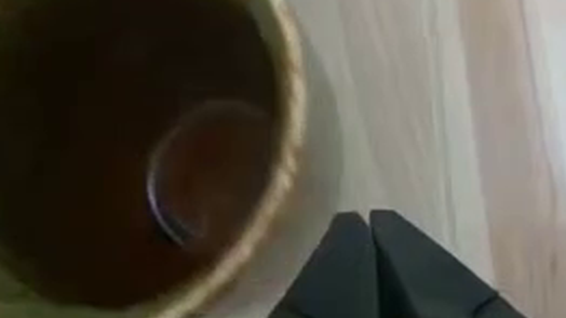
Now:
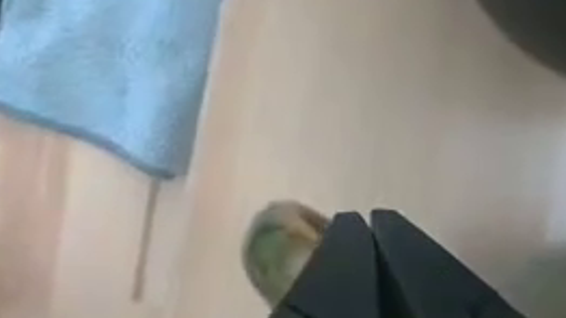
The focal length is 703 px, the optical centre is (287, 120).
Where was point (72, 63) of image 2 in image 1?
out of view
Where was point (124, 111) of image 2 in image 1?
out of view
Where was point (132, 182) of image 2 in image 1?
hidden
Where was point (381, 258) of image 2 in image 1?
on the gripper
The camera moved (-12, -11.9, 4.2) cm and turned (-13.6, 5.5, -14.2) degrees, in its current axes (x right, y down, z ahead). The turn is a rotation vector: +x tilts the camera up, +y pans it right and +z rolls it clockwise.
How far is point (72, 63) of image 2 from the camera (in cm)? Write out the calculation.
Match in image 1: out of view, so can't triangulate
Estimated depth ≈ 34.8 cm
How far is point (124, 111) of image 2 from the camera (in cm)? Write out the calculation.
Match in image 1: out of view, so can't triangulate
Estimated depth ≈ 34.4 cm
